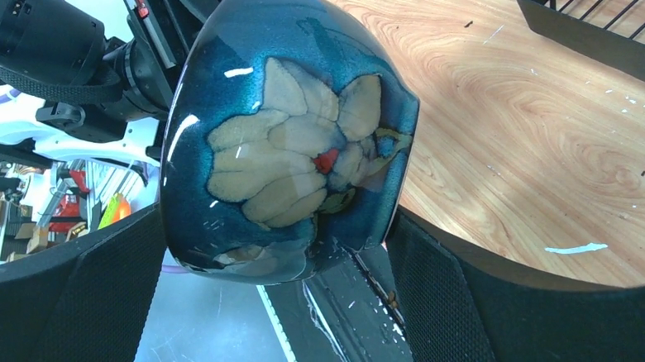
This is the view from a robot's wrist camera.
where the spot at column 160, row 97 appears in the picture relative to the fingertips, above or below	above
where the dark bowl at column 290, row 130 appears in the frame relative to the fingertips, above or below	above
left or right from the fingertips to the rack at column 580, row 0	right
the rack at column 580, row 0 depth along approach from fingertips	0.201 m
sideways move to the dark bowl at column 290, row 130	right by 0.006 m
